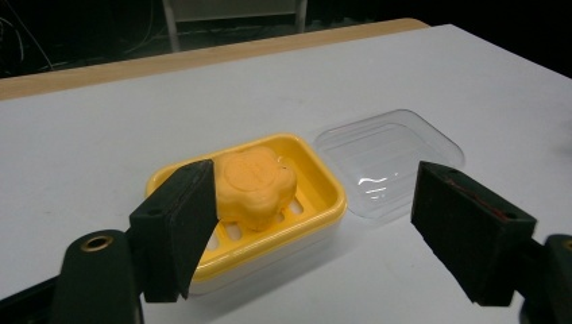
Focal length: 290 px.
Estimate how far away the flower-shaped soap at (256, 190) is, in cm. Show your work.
Real size ≈ 6.2 cm
Opposite edges: (253, 148), (259, 230)
Size in the image = √((259 - 253)² + (230 - 148)²) = 82 px
Depth = focal length × real size / size in the image = 290 × 6.2 / 82 = 21.9 cm
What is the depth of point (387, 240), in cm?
22.8
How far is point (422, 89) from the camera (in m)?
0.39
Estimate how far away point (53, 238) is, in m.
0.21
